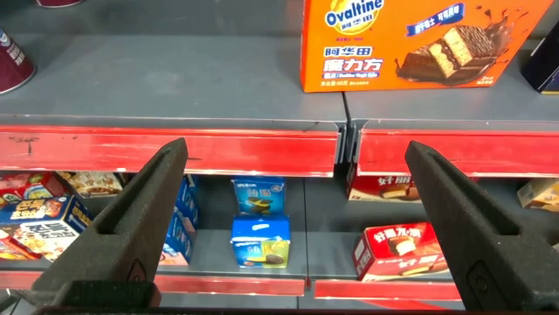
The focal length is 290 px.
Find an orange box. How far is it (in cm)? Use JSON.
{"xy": [383, 44], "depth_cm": 22.3}
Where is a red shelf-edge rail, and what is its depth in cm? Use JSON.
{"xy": [44, 148], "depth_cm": 24.1}
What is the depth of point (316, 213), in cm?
64.0
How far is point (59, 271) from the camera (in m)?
0.065
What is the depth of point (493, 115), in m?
0.235
